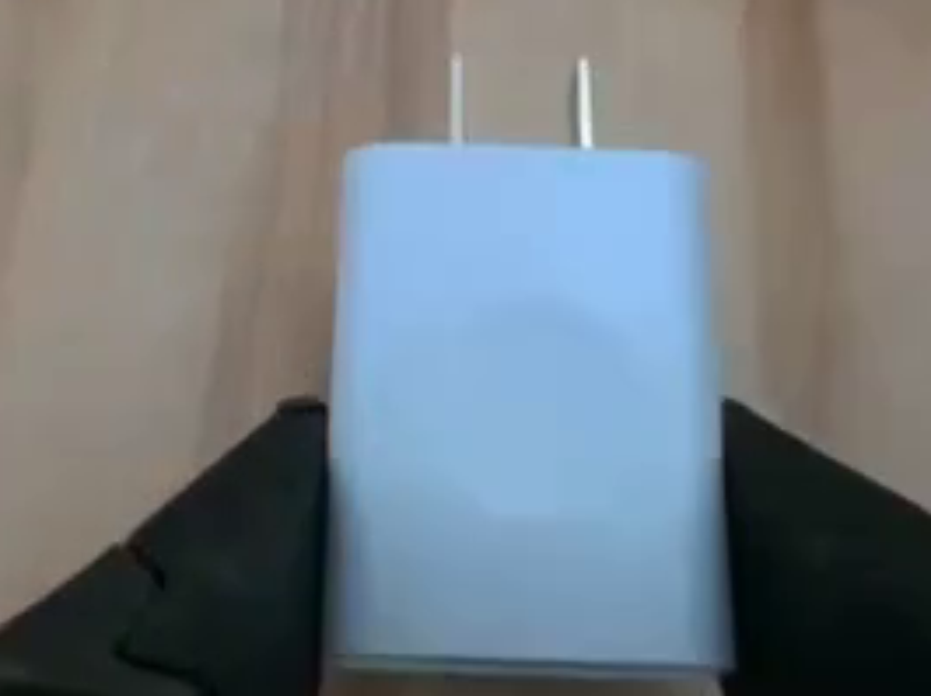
**Is the breadth of the small white two-prong adapter smaller than 2 in? True or false?**
True

